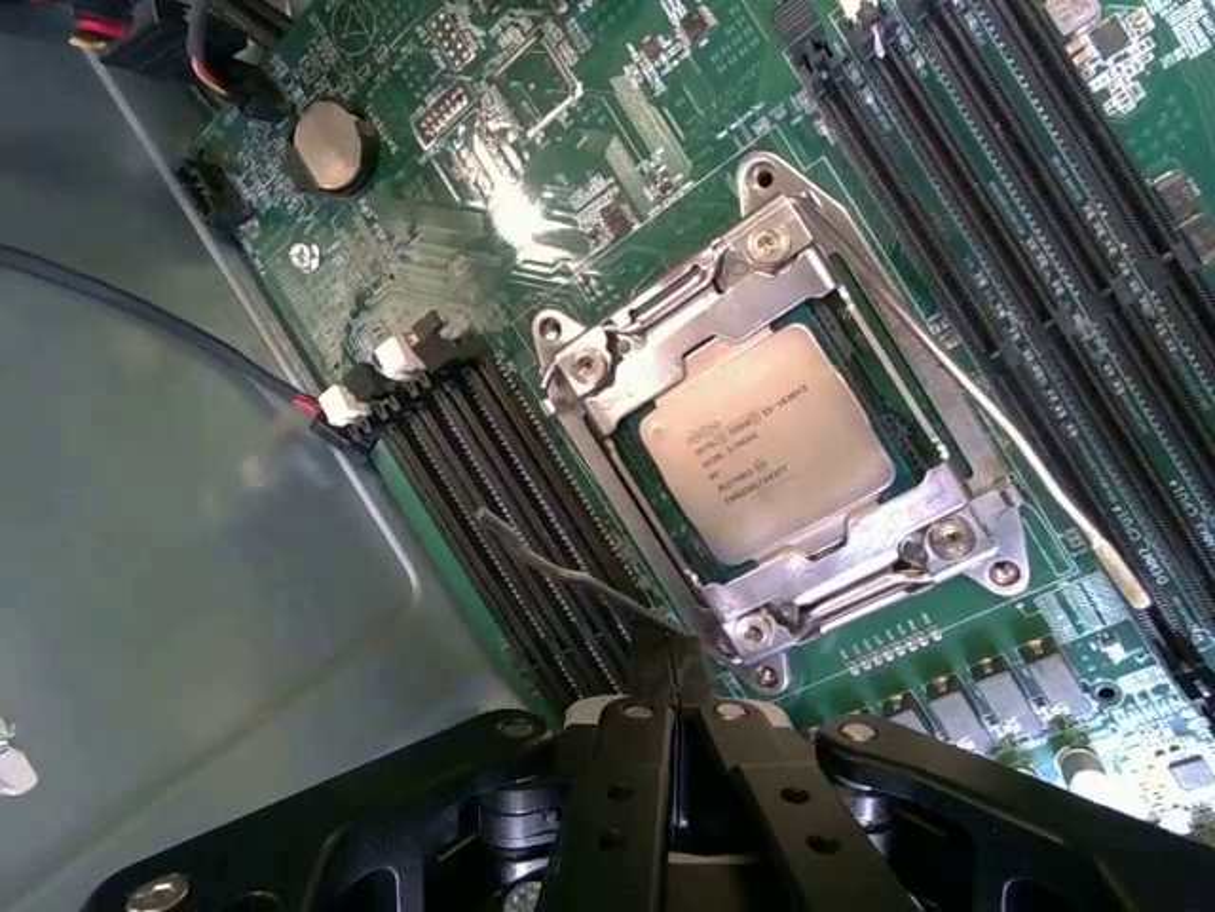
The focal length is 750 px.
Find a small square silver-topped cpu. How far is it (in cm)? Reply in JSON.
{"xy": [766, 447], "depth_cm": 15.6}
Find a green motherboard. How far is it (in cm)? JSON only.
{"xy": [562, 141], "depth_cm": 16.3}
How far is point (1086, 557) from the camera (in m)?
0.147
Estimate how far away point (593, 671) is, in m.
0.187
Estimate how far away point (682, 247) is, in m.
0.160
